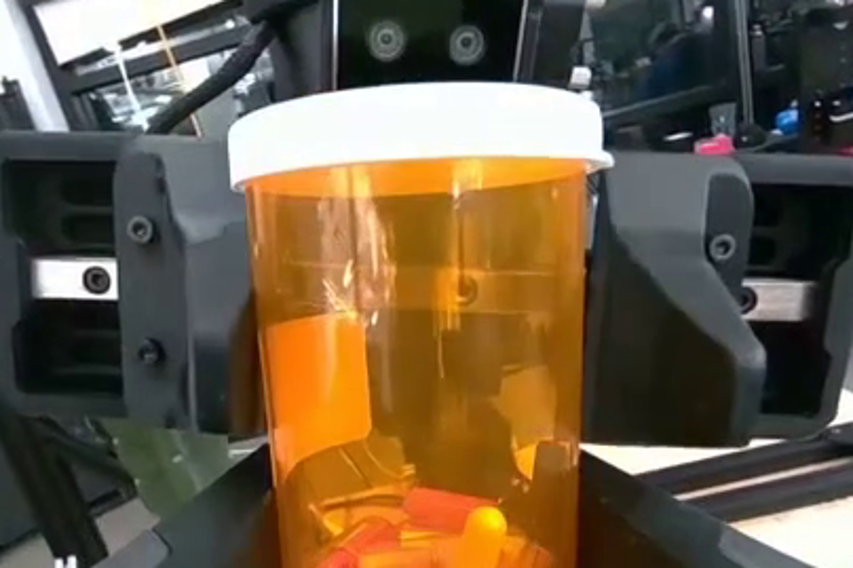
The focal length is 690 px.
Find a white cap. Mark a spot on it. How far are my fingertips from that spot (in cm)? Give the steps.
Where the fingertips would meet: pixel (426, 469), depth ≈ 10.9 cm
White cap: pixel (410, 121), depth ≈ 7.3 cm
Forward = object depth − fingertip depth = 7.3 − 10.9 = -3.6 cm
Right of the fingertips ≈ -0.5 cm
Down from the fingertips ≈ -4.3 cm
Total distance = √(forward² + right² + down²) = √((-3.6)² + (-0.5)² + (-4.3)²) = 5.6 cm
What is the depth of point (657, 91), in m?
3.237
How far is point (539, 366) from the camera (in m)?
0.080
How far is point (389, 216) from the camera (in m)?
0.075
